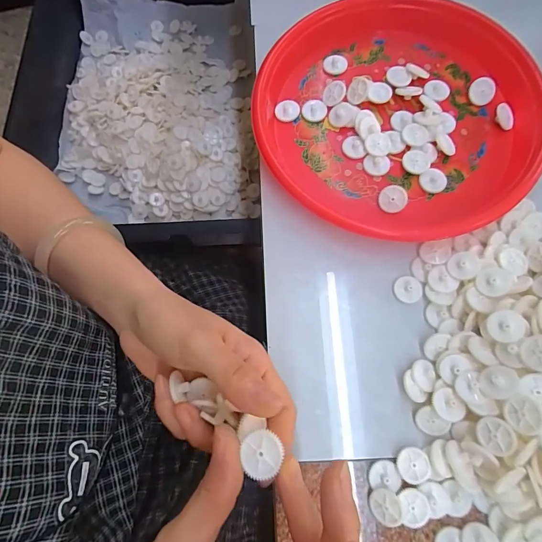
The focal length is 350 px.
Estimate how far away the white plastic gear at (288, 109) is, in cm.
32.0
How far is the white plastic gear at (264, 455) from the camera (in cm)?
17.1
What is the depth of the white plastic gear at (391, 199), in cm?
28.5
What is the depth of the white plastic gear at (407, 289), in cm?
27.0
